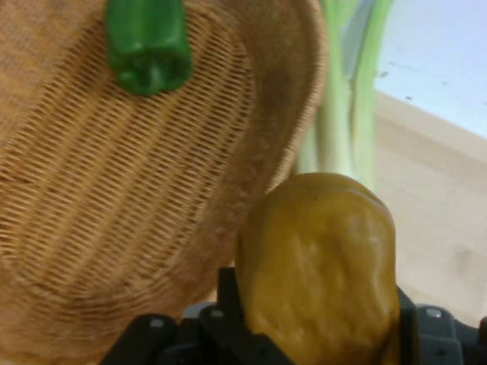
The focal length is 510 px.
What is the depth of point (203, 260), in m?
0.391
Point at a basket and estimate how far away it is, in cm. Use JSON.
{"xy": [113, 210], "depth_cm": 40.8}
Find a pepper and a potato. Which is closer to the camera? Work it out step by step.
Pepper: pixel (147, 40), depth ≈ 36.8 cm
Potato: pixel (318, 269), depth ≈ 13.8 cm
Depths: 13.8 < 36.8
Answer: potato
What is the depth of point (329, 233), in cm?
13.9
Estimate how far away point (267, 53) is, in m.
0.429
